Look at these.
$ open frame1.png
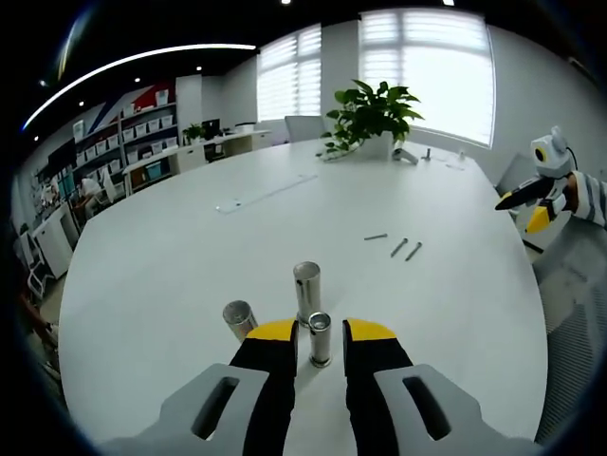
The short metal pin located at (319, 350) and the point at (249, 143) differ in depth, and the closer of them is the short metal pin located at (319, 350).
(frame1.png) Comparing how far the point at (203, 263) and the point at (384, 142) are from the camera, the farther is the point at (384, 142).
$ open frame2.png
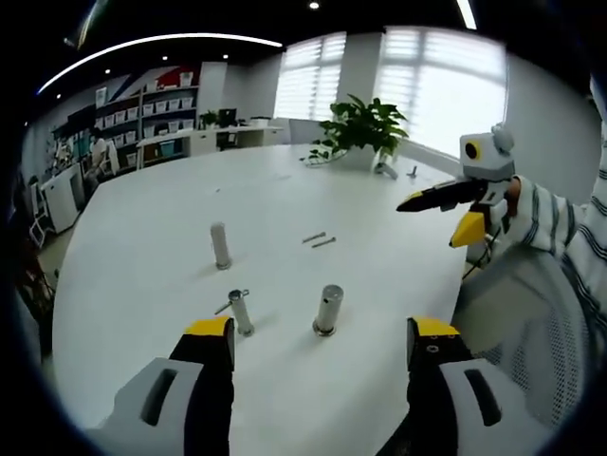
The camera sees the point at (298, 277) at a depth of 0.9 ft.
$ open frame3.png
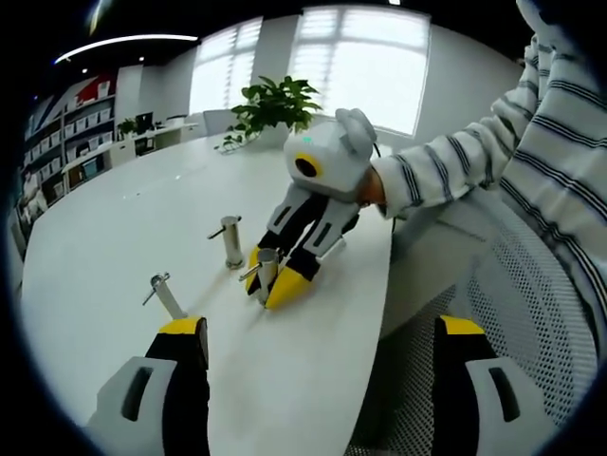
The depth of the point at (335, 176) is 0.5 ft.
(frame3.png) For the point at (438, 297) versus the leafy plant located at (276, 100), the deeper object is the leafy plant located at (276, 100).
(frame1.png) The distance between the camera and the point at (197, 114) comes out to 12.5 ft.
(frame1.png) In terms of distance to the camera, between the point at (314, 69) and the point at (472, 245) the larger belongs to the point at (314, 69).
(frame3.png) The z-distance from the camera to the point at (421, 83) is 5.3 ft.
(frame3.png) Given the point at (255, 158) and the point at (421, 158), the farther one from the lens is the point at (255, 158).
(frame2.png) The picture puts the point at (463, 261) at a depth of 1.2 ft.
